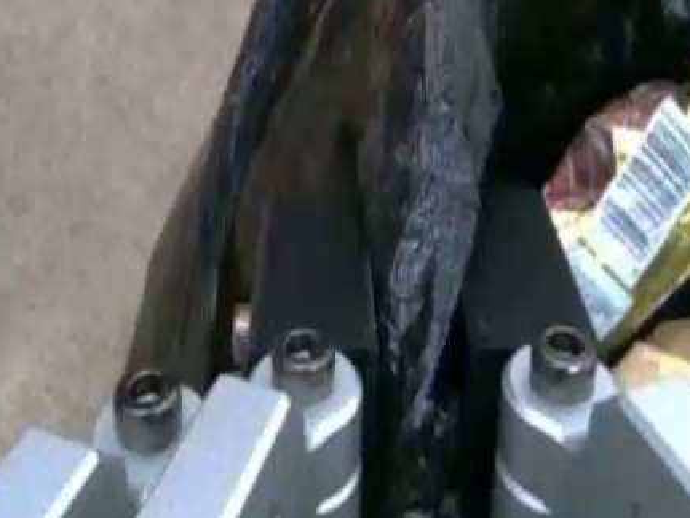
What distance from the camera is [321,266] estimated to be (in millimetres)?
106

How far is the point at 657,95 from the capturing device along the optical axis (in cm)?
21.0

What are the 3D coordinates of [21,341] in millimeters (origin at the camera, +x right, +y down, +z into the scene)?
(-133, 25, 319)

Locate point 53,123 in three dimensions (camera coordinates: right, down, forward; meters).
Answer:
(-0.133, -0.046, 0.349)

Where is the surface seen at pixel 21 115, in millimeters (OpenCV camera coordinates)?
(-145, -48, 344)

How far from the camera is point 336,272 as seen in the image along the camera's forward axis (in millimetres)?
105

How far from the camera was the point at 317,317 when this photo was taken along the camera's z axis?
0.324ft

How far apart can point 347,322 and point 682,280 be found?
0.553 ft

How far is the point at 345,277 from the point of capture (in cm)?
10.4

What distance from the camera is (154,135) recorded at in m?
0.374

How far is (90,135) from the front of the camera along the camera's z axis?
357 mm

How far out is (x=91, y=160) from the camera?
0.354 metres

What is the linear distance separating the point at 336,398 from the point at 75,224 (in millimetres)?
279

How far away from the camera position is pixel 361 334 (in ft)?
0.317
